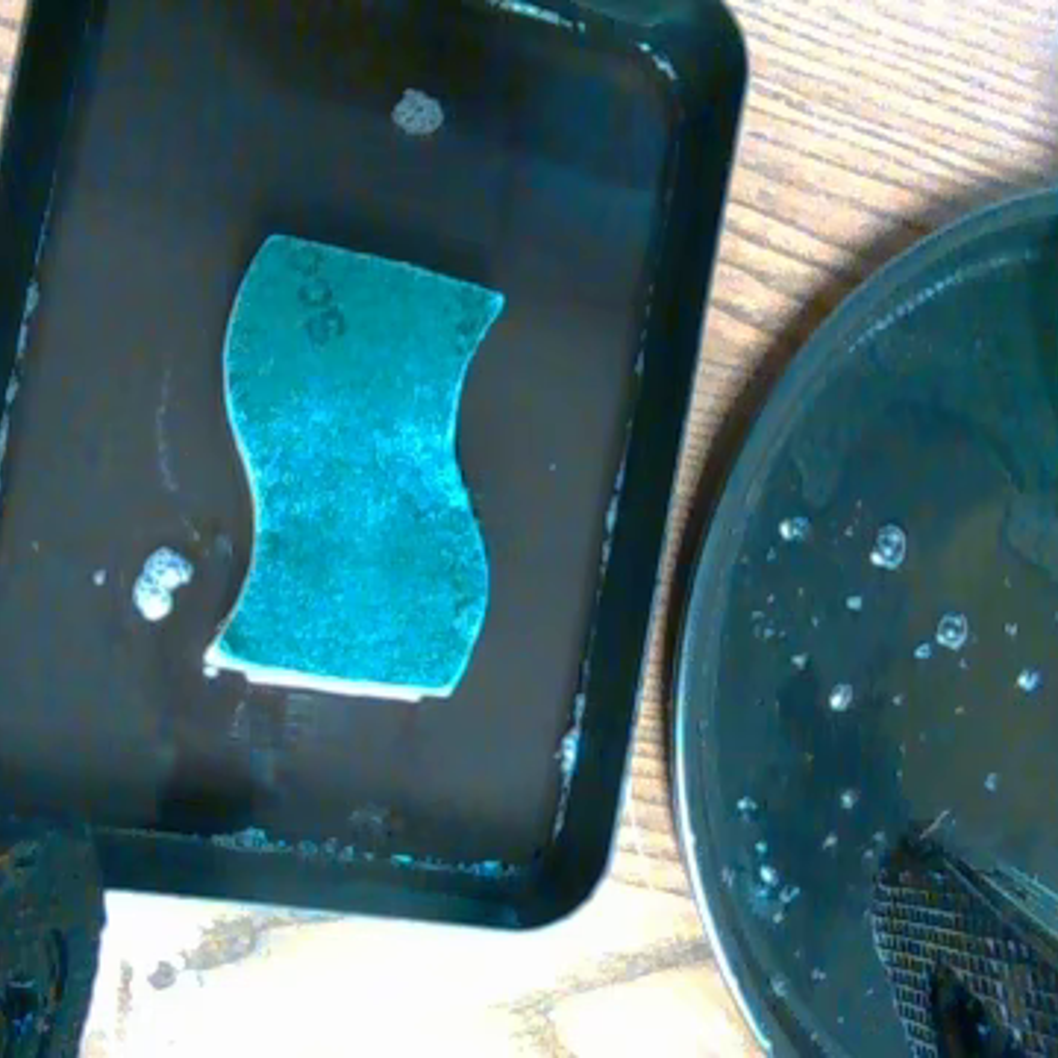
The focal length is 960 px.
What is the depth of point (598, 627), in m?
0.296
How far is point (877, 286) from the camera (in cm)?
30.6
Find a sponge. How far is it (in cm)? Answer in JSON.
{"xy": [357, 327], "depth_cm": 28.1}
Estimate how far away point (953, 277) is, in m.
0.326
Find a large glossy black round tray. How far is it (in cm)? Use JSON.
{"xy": [912, 436], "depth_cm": 32.4}
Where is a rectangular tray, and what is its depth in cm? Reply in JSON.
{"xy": [201, 136], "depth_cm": 27.2}
